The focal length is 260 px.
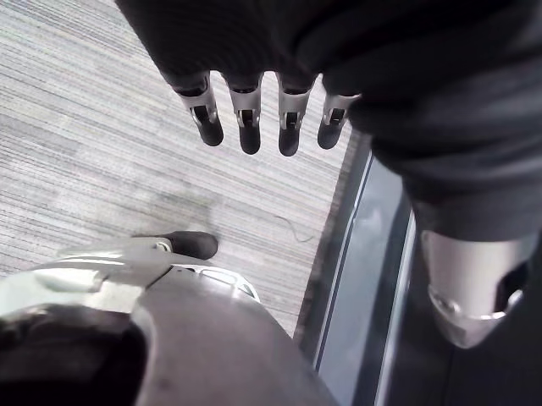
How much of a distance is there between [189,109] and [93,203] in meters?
0.487

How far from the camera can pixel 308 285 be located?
61.6 cm

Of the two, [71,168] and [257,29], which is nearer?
[257,29]

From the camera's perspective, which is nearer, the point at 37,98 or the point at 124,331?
the point at 124,331

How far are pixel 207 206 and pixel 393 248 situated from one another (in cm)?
41.0

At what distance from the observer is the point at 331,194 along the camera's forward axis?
2.176ft

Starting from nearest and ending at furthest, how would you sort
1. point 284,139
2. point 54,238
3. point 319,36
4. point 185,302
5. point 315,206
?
point 319,36 → point 185,302 → point 284,139 → point 54,238 → point 315,206

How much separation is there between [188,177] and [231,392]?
54.1 centimetres

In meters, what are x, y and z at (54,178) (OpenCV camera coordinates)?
(-0.428, -0.060, 0.489)

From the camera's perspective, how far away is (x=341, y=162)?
682 mm

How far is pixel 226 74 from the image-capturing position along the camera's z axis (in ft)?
0.314

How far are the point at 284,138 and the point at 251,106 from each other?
0.038 metres

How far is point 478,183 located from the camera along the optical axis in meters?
0.060

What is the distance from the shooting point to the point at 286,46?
0.068m

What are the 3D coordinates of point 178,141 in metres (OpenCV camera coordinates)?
(-0.220, -0.150, 0.563)

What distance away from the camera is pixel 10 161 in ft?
1.543

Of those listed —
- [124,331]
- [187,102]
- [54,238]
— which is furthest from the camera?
[54,238]

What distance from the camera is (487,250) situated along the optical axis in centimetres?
7.0

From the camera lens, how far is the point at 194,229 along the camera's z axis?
1.822 feet

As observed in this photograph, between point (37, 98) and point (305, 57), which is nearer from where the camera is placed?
point (305, 57)

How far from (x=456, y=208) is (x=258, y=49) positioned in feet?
0.230

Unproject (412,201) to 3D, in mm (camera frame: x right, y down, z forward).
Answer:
(41, -3, 79)

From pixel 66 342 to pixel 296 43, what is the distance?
10.3cm
